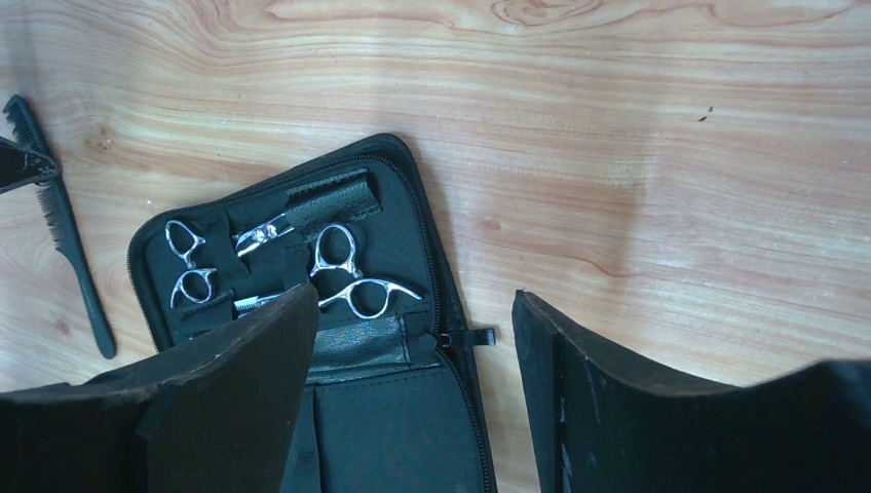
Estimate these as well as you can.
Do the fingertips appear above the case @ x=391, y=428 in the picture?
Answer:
Yes.
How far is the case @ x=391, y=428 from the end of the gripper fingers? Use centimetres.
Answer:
About 12.4 centimetres from the case @ x=391, y=428.
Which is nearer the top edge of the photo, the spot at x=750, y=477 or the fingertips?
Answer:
The fingertips are nearer the top of the photo than the spot at x=750, y=477.
